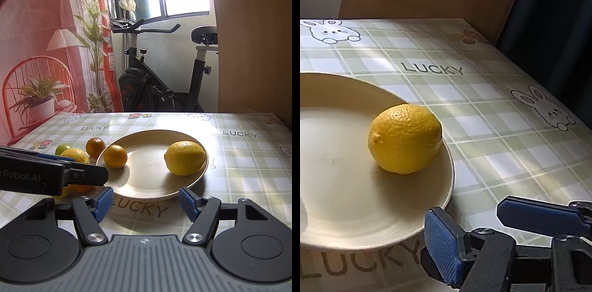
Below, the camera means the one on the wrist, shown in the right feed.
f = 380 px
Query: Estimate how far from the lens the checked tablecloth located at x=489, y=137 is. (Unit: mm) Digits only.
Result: 407
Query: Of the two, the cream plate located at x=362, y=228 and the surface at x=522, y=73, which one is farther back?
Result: surface at x=522, y=73
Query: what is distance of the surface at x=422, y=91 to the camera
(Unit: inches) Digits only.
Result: 17.0
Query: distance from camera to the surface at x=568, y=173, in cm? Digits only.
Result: 41.2
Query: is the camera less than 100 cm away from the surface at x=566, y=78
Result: yes
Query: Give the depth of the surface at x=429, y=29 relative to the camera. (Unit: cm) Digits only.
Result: 59.5
